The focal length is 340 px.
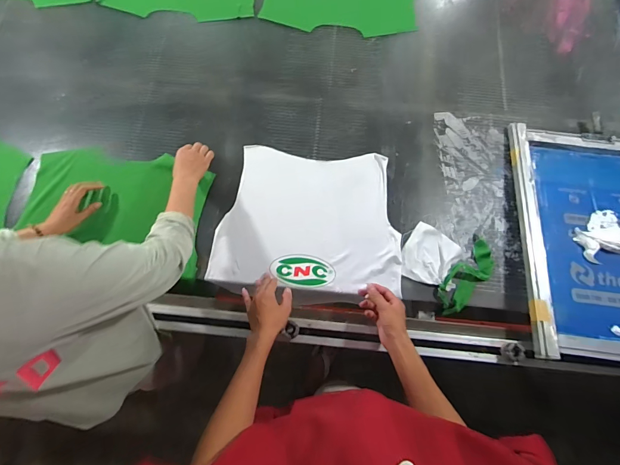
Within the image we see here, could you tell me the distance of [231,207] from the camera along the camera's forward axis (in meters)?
0.842

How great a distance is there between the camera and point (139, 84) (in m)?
0.958

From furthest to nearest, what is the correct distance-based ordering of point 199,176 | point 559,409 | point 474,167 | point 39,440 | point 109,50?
point 559,409, point 39,440, point 109,50, point 474,167, point 199,176

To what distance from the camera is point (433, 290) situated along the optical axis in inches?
31.58

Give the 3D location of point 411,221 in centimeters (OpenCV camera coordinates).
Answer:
(25.4, -2.8, 85.0)

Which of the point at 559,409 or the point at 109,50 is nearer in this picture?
the point at 109,50

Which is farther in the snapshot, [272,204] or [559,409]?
[559,409]

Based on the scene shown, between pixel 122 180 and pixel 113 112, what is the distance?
0.224 m

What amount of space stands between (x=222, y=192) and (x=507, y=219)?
72.4 cm

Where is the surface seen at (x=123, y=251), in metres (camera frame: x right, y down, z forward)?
(-0.284, 0.029, 0.514)

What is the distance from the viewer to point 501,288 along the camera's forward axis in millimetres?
811

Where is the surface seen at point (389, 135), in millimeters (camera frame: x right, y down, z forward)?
(214, -261, 910)

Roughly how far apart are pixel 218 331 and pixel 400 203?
1.746 ft

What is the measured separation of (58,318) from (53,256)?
77mm

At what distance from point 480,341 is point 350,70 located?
2.547 ft

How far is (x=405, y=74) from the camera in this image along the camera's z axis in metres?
0.957

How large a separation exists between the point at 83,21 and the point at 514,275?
1437 mm

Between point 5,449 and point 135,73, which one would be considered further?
point 5,449

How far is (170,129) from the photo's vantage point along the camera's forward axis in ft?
2.989

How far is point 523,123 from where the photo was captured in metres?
0.913

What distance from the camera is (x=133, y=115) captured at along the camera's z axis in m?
0.923

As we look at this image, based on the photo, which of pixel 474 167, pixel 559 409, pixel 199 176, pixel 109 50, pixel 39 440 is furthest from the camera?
pixel 559 409

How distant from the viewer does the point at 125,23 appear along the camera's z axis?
104.2 cm
